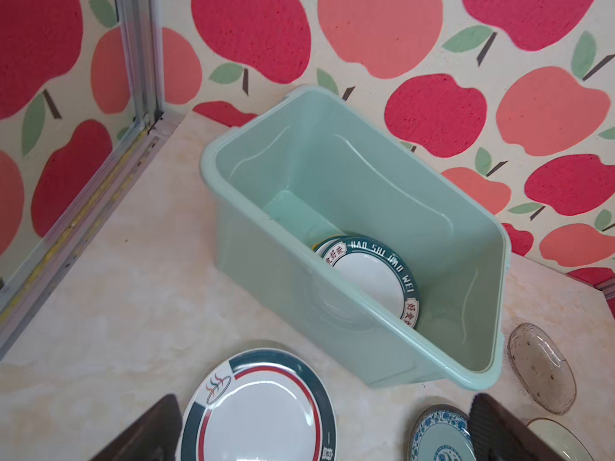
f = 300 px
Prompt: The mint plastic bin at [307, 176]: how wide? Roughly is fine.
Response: Somewhere near 35 cm.

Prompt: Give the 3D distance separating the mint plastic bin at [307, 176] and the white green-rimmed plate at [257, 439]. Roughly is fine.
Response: Approximately 37 cm.

